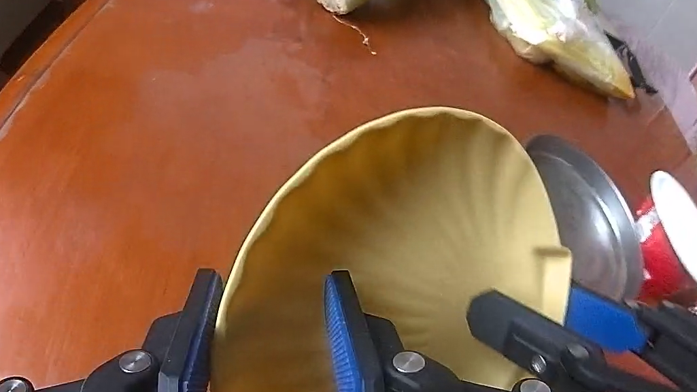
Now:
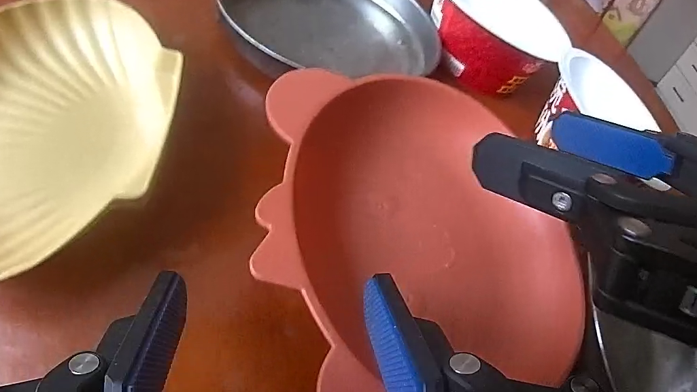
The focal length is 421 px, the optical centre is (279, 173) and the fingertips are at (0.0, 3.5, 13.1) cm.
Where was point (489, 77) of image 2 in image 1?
[660, 288]
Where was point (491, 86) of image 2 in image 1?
[659, 294]
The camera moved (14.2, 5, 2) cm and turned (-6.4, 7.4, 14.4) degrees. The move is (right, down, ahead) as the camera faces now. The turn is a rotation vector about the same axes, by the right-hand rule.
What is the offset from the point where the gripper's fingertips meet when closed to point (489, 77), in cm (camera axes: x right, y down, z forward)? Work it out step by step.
Match in image 1: (660, 288)
Lens distortion: too large to triangulate
Estimated depth ≈ 23.2 cm
Right of the camera ≈ 13.0 cm
Down from the camera ≈ -5.9 cm
Offset = (right, down, depth) - fingertips = (13.0, -5.9, 23.2) - (0.0, 3.5, 13.1) = (13.0, -9.4, 10.1) cm
Is that point where the fingertips would close? no
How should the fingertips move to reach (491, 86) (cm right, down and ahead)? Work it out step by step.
Match in image 1: (659, 294)
Lens distortion: too large to triangulate
Estimated depth ≈ 23.8 cm
Right of the camera ≈ 13.4 cm
Down from the camera ≈ -5.5 cm
Offset = (right, down, depth) - fingertips = (13.4, -5.5, 23.8) - (0.0, 3.5, 13.1) = (13.4, -9.0, 10.7) cm
Is that point where the fingertips would close? no
